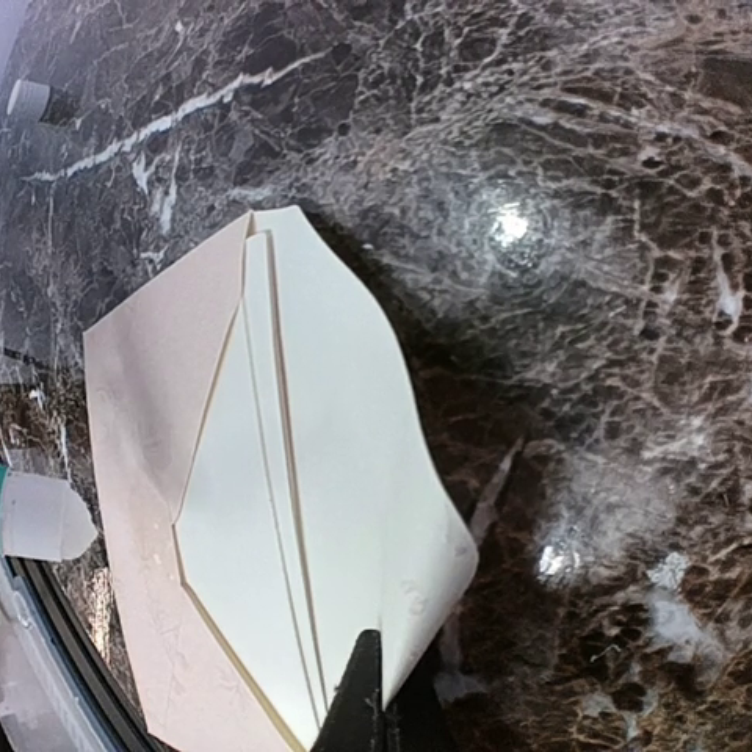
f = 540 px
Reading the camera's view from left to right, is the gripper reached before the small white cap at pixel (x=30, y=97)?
no

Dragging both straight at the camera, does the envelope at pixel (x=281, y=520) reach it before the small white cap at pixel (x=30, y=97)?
yes

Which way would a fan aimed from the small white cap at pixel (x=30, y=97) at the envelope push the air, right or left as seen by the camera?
right

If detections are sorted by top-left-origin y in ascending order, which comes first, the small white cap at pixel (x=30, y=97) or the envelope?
the small white cap

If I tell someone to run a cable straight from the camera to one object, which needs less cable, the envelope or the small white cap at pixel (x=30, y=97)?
the envelope

